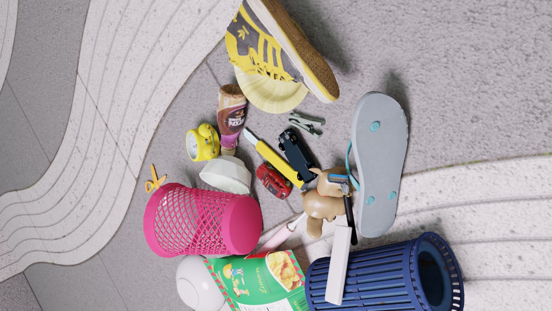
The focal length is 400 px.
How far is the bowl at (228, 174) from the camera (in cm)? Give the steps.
Opposite edges: (199, 172), (250, 191)
Actual size parallel to the image plane ≈ 12.0 cm
Apparent size = sqrt((250 - 199)^2 + (191 - 172)^2) = 54 px
Depth = focal length * actual size / apparent size = 400 * 12.0 / 54 = 88.9 cm
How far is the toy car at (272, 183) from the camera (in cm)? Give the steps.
Opposite edges: (258, 167), (289, 194)
Actual size parallel to the image plane ≈ 8.9 cm
Apparent size = sqrt((289 - 258)^2 + (194 - 167)^2) = 41 px
Depth = focal length * actual size / apparent size = 400 * 8.9 / 41 = 86.8 cm
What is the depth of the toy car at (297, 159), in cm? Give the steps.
Opposite edges: (283, 131), (313, 180)
Actual size parallel to the image plane ≈ 11.2 cm
Apparent size = sqrt((313 - 283)^2 + (180 - 131)^2) = 57 px
Depth = focal length * actual size / apparent size = 400 * 11.2 / 57 = 78.6 cm
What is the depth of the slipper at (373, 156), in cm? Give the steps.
Opposite edges: (385, 94), (364, 237)
Actual size parallel to the image plane ≈ 24.3 cm
Apparent size = sqrt((385 - 364)^2 + (237 - 94)^2) = 145 px
Depth = focal length * actual size / apparent size = 400 * 24.3 / 145 = 67.0 cm
